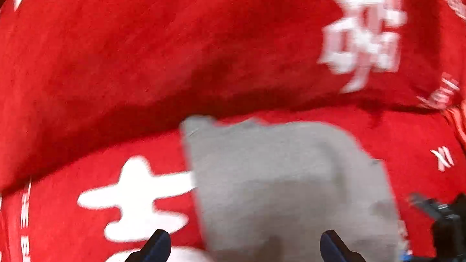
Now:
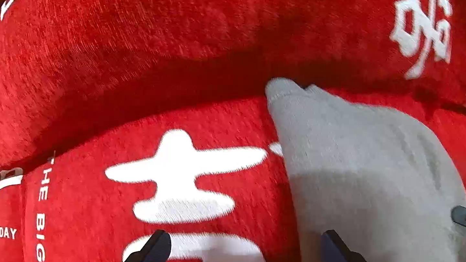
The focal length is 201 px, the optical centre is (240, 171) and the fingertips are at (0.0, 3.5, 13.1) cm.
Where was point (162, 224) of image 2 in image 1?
[130, 242]
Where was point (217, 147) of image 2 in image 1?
[170, 172]
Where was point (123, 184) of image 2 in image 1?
[93, 209]
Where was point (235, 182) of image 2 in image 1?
[186, 202]
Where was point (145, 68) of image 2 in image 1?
[103, 112]
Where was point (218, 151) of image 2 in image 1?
[171, 176]
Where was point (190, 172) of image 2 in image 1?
[149, 196]
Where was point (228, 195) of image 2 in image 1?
[181, 214]
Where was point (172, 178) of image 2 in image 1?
[135, 202]
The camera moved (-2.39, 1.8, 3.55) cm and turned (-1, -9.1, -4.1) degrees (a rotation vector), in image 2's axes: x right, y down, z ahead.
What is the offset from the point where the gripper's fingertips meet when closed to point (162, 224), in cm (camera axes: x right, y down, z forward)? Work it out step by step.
In image 1: (130, 242)
Lens distortion: too large to triangulate
Estimated depth ≈ 18.4 cm
Right of the camera ≈ -7.8 cm
Down from the camera ≈ 5.2 cm
From the fingertips = (right, down, depth) - fingertips = (-7.8, 5.2, 18.4) - (0.0, 3.5, 13.1) = (-7.8, 1.7, 5.3) cm
Would the fingertips close on that exact spot? no
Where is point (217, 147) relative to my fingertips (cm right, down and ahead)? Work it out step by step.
In image 1: (170, 172)
Lens distortion: small
Without the rotation = (170, 172) rotated by (1, 9.1, 4.1) degrees = (204, 165)
Disparity in y = 165 - 147 = 18 px
Pixels from centre = 165 - 171 = -6 px
Depth = (focal length * move down - pixels from centre * move ahead) / disparity = (201 * 1.8 - (-6) * 3.55) / 18 = (361.8 - (-21.3)) / 18 = 383.1 / 18 = 21.3 cm
Right of the camera ≈ -2.6 cm
Down from the camera ≈ -2.6 cm
From the fingertips = (right, down, depth) - fingertips = (-2.6, -2.6, 21.3) - (0.0, 3.5, 13.1) = (-2.6, -6.1, 8.2) cm
Would the fingertips close on that exact spot? no
